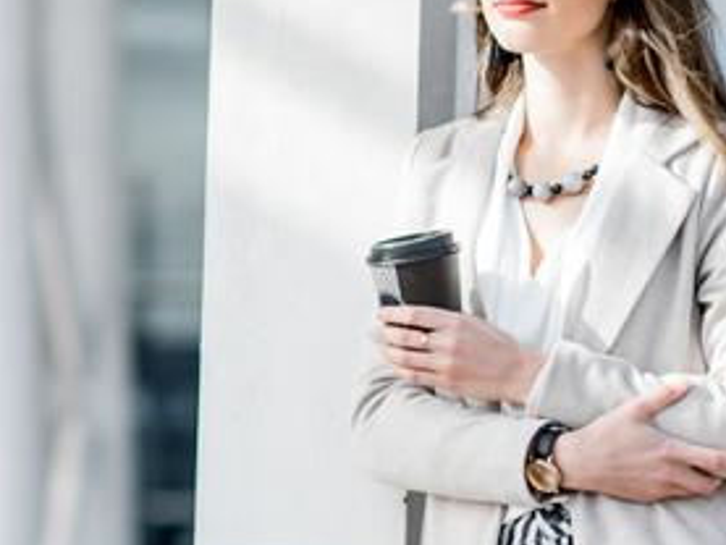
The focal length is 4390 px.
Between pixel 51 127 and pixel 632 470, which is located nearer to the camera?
pixel 632 470

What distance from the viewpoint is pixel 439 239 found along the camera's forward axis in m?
5.28

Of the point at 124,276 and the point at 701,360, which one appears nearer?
the point at 701,360

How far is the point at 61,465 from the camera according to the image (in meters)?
17.1

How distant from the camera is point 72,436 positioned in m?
17.0

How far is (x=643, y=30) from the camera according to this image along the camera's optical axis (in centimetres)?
545

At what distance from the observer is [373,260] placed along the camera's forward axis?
17.5ft

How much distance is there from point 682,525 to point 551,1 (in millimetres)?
665

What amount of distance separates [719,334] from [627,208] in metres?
0.19

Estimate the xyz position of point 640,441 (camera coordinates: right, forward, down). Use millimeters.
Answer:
(322, 5085, 196)

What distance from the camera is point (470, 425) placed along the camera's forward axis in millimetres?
5256

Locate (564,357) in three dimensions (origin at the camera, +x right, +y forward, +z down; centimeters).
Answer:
(24, 520, 10)

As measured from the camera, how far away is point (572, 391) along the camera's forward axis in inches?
205

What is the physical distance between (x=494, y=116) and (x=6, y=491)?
940 cm

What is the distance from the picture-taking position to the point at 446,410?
5.35 meters

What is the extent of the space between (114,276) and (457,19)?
1144cm

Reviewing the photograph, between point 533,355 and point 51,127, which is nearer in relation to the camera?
point 533,355

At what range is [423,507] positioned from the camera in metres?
6.09

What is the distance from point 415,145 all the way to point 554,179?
13.2 inches

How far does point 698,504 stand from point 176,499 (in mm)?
13828

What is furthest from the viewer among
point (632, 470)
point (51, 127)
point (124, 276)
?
point (124, 276)

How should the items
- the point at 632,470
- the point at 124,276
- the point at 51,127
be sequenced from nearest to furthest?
1. the point at 632,470
2. the point at 51,127
3. the point at 124,276

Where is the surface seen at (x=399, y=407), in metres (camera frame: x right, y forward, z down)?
(0.05, 5.42, 0.17)
